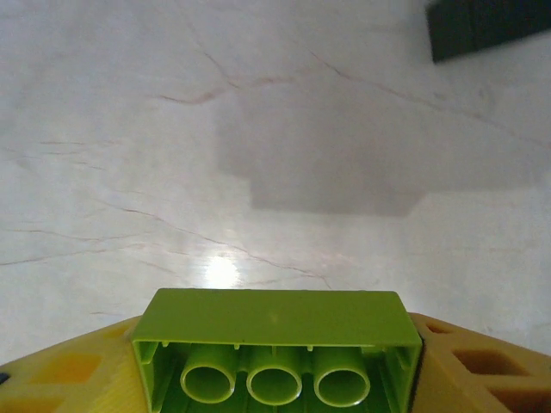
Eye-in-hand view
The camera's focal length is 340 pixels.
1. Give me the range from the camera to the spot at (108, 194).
Roughly 14.7 cm
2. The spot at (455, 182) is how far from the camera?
Roughly 13.1 cm
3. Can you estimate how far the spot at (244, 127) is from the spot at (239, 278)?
Roughly 6.7 cm
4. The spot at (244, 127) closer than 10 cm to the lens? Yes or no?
No
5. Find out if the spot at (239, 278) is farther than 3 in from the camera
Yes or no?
Yes
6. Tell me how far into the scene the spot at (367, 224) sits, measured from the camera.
Roughly 14.0 cm
